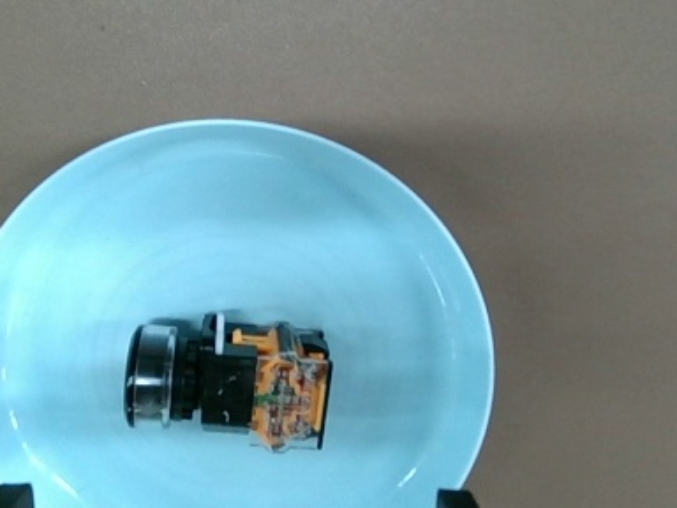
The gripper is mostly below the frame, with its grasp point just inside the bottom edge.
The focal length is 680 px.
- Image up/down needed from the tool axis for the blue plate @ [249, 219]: Up.
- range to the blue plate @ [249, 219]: 9.3 in.
